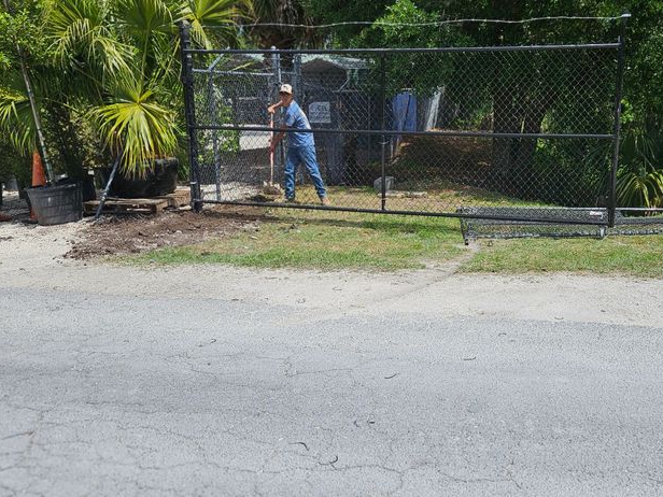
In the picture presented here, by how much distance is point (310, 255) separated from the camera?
8462mm

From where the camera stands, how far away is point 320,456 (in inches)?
158

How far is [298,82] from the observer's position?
13132 mm

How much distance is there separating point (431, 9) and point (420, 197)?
3.10 m

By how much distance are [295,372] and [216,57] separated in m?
7.68

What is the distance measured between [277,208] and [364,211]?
160 cm

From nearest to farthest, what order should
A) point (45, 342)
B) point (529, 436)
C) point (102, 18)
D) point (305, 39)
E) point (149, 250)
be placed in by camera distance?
point (529, 436) < point (45, 342) < point (149, 250) < point (102, 18) < point (305, 39)

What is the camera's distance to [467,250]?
8472 millimetres

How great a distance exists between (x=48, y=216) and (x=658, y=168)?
919cm

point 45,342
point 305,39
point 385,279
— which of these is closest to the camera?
point 45,342

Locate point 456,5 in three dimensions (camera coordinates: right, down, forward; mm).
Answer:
(2029, -3933, 12307)

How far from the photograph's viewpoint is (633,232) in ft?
29.0

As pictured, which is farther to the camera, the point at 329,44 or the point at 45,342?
the point at 329,44

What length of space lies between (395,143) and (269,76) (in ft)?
9.36

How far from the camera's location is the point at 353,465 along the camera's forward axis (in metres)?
3.92

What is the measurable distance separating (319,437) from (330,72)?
35.3ft

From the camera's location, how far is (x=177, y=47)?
36.4ft

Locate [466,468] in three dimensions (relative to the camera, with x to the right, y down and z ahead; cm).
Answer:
(68, 110, 380)

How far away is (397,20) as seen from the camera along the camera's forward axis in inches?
462

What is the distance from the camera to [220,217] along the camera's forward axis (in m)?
10.6

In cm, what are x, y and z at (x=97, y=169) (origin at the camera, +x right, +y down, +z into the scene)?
(-344, -117, 1183)

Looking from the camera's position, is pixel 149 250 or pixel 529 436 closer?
pixel 529 436
